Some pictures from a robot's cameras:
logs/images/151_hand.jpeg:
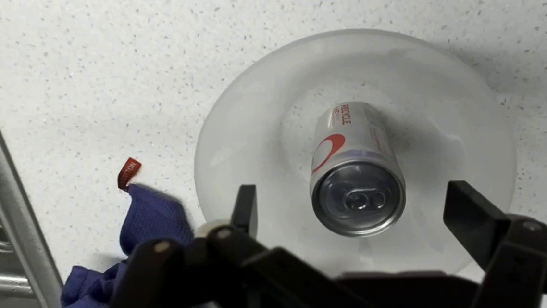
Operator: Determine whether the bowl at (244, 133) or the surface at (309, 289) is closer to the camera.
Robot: the surface at (309, 289)
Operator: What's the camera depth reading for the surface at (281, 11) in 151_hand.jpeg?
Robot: Approximately 263 mm.
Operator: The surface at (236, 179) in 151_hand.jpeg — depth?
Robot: 247 mm from the camera.
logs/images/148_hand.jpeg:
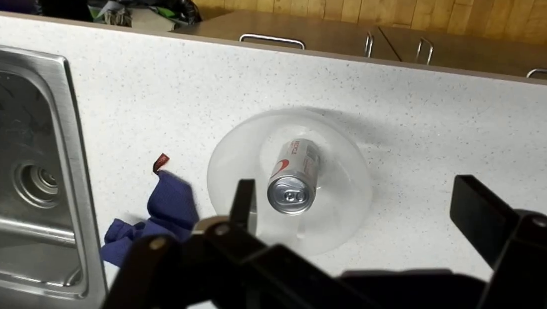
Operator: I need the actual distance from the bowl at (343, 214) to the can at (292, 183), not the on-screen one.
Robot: Somewhere around 104 mm.
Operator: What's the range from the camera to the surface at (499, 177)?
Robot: It's roughly 463 mm from the lens.
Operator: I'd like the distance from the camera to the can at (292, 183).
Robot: Its depth is about 415 mm.
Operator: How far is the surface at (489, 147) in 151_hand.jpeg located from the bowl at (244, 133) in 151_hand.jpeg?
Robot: About 151 mm apart.
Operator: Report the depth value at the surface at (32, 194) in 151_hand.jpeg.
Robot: The depth is 370 mm.
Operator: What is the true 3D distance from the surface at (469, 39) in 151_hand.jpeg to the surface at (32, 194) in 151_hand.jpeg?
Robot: About 424 mm, straight-line.
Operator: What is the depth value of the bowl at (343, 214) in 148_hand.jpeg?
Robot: Maybe 477 mm.
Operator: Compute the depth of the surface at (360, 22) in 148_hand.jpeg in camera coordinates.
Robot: It's roughly 1385 mm from the lens.
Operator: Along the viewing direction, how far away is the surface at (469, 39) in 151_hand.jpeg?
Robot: Maybe 252 mm.
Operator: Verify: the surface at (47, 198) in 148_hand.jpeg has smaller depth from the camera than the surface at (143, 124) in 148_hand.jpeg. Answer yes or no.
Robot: no
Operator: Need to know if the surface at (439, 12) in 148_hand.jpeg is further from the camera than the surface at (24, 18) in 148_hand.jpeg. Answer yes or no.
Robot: yes
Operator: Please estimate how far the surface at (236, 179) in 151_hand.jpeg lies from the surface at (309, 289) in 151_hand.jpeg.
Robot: approx 168 mm
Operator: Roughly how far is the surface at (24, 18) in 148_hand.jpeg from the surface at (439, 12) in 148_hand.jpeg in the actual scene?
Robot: Approximately 1299 mm.
